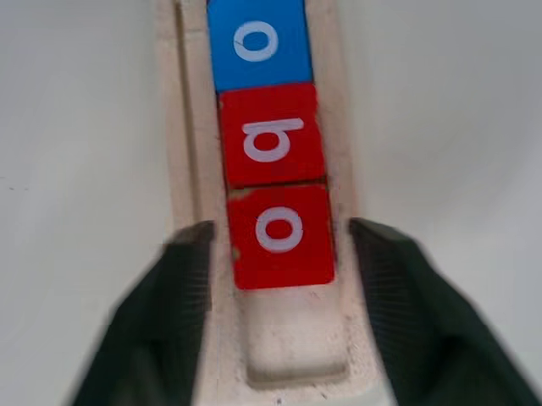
How far away does pixel (x=292, y=356) sit from the point where this was shot?
=> About 11.3 centimeters.
From where this photo was taken, how far away is pixel (x=204, y=204)?
=> About 11.6 centimeters.
If I'm looking through this camera, how far away is pixel (x=225, y=114)?
=> About 11.2 centimeters.
How far off is pixel (x=292, y=356) from pixel (x=221, y=54)?
=> About 10.6 centimeters.
How far into the scene is pixel (x=221, y=54), counting from the camera?
=> About 11.4 centimeters.
If you stretched a string from pixel (x=386, y=172) straight to pixel (x=293, y=233), how long would it be?
=> About 4.3 centimeters.
How far from the camera would you say pixel (x=293, y=233) is?
=> About 10.6 centimeters.
